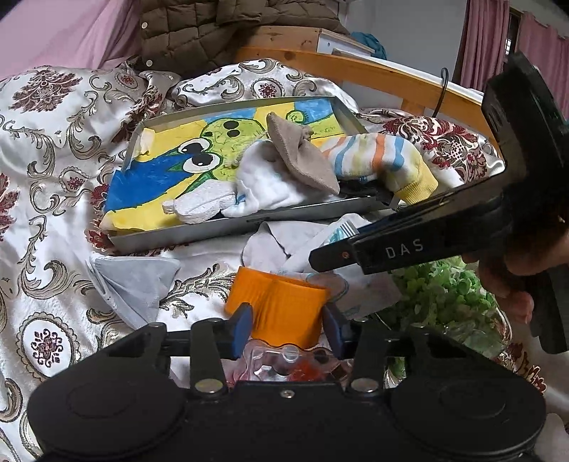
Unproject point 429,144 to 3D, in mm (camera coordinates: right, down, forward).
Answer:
(201, -146, 324)

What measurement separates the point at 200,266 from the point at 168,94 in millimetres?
502

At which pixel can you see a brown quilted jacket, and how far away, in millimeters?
(199, 32), 517 millimeters

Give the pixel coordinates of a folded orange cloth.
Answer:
(280, 302)

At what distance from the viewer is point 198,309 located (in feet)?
0.708

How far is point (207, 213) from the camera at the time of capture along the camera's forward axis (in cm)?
25.6

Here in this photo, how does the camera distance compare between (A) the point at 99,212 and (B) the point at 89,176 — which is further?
(B) the point at 89,176

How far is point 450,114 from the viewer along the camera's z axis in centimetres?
39.5

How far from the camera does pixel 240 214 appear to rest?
25.9 cm

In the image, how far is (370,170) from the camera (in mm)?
278

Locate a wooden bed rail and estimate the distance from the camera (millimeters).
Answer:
[355,67], 459 millimeters

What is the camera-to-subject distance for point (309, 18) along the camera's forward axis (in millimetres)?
574

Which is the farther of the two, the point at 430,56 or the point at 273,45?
the point at 430,56

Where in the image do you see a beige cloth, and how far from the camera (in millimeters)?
[302,160], 272 millimeters

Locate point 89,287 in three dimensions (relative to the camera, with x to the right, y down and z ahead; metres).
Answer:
(-0.202, 0.042, 0.212)

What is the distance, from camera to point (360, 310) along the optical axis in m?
0.188

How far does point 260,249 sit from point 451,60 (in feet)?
9.570

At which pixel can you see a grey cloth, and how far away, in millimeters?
[131,284], 198 millimeters

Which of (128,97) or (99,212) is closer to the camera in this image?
(99,212)

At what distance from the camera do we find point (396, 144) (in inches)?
10.95

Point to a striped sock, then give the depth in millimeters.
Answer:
[384, 156], 269 millimeters

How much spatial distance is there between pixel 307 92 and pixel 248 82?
0.133m

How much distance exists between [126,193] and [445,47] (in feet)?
9.797
